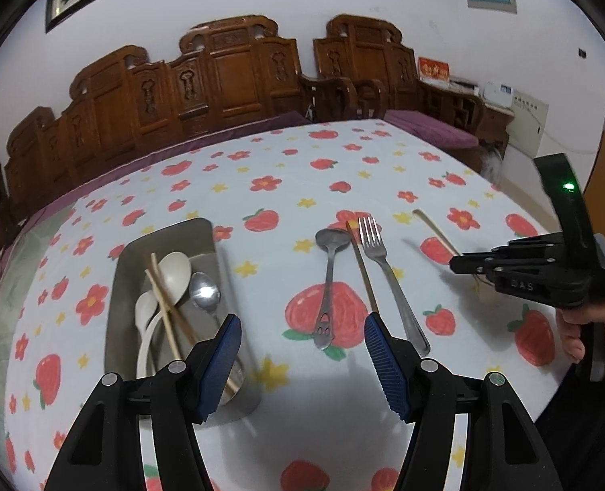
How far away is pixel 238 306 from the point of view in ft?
0.789

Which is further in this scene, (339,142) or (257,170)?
(339,142)

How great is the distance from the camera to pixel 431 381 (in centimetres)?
6.2

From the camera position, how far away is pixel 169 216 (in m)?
0.372

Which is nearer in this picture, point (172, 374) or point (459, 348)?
point (172, 374)

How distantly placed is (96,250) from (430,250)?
0.530 m

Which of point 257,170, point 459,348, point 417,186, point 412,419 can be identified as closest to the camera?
point 412,419

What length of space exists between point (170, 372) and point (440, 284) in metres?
0.265

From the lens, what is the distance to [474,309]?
213mm

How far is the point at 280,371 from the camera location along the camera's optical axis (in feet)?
0.619

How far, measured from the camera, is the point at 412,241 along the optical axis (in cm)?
29.4

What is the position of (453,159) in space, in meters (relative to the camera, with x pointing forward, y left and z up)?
(0.495, -0.366, 0.213)

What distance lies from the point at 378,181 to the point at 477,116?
1114mm

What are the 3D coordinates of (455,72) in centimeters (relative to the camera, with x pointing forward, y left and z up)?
(124.7, -114.7, 132.5)

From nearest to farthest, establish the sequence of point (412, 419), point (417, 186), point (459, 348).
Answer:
point (412, 419)
point (459, 348)
point (417, 186)

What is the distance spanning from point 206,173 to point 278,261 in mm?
313

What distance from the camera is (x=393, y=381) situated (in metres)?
0.076

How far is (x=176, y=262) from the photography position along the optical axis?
250 mm

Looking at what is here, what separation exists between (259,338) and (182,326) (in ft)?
0.247

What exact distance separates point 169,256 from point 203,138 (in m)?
0.994

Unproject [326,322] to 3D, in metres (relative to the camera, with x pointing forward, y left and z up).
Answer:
(0.221, -0.022, -0.071)

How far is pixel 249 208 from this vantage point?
36.6cm
